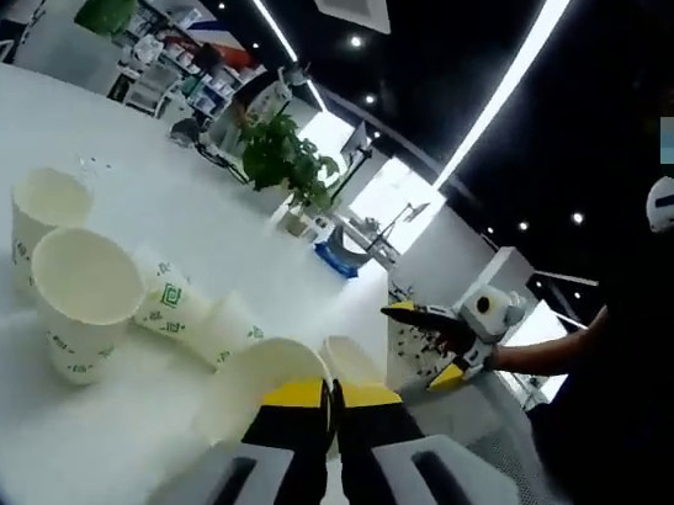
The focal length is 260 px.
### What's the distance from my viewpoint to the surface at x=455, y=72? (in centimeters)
The camera is 235.6 centimeters from the surface at x=455, y=72.

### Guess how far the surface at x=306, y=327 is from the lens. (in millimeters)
The surface at x=306, y=327 sits about 416 millimeters away.

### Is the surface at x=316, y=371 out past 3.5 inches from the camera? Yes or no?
Yes

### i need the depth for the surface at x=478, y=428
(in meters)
Its depth is about 0.248 meters.

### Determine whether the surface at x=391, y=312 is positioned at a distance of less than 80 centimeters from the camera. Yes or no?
Yes

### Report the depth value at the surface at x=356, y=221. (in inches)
Estimated at 177.8 inches.

